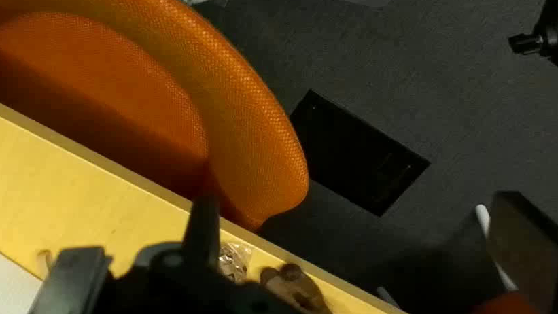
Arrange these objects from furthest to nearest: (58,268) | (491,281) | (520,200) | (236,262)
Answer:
(491,281) → (236,262) → (520,200) → (58,268)

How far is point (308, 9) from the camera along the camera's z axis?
1.318m

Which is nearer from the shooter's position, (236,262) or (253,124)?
(253,124)

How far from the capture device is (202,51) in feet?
1.778

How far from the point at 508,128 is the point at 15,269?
1322mm

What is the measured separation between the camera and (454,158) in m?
1.518

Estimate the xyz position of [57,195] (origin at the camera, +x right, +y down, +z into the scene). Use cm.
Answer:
(-29.9, 5.2, 66.7)

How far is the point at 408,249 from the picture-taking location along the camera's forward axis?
66.27 inches

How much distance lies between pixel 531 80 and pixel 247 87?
1136 millimetres

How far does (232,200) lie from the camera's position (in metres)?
0.805

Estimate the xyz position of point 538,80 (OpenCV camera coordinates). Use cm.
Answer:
(72.3, -21.3, 140.8)

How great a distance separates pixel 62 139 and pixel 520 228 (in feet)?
2.036

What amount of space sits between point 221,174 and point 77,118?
33.1 cm

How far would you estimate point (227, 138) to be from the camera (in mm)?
700

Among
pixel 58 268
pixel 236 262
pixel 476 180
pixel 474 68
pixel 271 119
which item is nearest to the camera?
pixel 58 268

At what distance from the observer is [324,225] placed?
5.388ft

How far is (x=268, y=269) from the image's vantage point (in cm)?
72.8

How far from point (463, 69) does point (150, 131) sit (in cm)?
88.9

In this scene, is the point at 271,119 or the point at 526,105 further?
the point at 526,105

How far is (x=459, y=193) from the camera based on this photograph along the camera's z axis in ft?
5.173

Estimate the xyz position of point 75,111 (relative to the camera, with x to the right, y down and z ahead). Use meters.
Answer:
(-0.389, -0.087, 0.948)

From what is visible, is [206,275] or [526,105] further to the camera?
[526,105]

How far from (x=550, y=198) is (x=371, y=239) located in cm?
56.9
